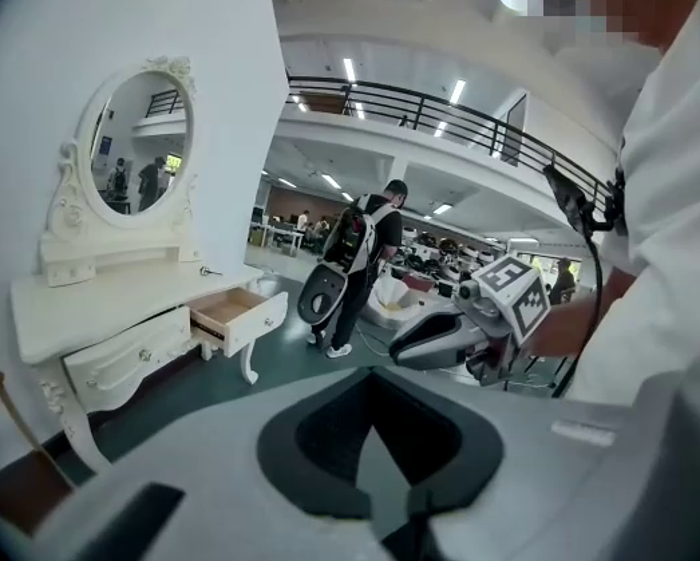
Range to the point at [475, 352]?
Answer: That's 20.6 centimetres.
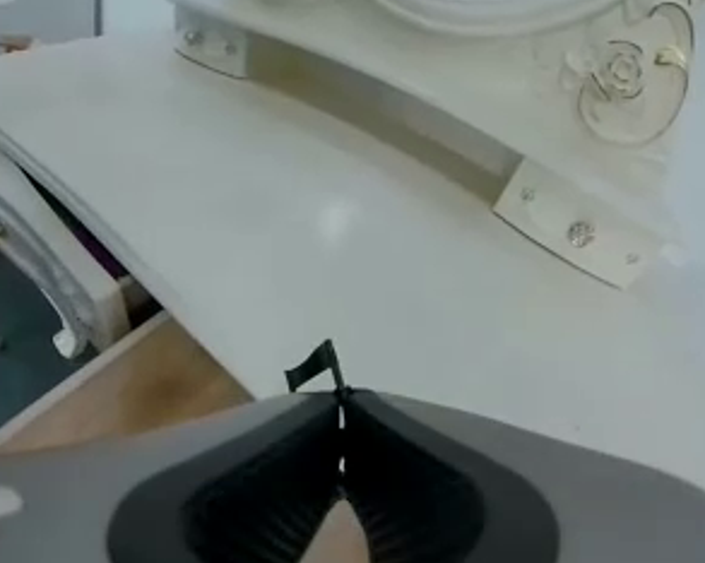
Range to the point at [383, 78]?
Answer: That's 35.8 centimetres.
